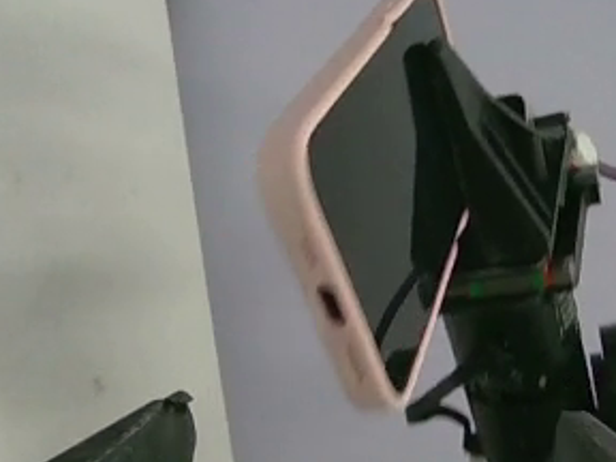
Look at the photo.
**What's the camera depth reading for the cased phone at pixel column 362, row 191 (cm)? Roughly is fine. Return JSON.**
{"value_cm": 20}

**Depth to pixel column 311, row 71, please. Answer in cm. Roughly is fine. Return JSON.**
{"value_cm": 78}

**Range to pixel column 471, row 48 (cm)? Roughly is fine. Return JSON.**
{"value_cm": 74}

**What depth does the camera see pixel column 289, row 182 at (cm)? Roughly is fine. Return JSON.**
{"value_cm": 17}

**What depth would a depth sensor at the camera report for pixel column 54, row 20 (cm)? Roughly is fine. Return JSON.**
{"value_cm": 61}

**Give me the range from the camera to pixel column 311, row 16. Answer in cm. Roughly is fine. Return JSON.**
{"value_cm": 79}

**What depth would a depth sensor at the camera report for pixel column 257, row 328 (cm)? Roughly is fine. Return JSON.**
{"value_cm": 78}

